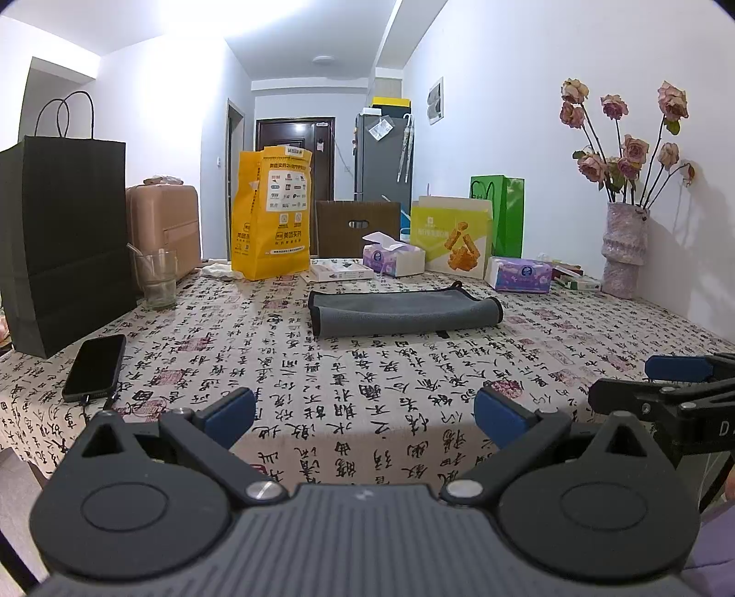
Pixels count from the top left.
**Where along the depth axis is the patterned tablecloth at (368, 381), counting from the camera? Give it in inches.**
Its depth is about 14 in.

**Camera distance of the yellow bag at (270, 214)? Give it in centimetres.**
Close to 74 cm.

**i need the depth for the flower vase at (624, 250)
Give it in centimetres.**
I'd estimate 67 cm.

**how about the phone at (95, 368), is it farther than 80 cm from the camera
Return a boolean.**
false

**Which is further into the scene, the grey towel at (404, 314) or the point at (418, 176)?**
The point at (418, 176) is further away.

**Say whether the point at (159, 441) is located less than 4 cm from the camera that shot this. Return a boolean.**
false

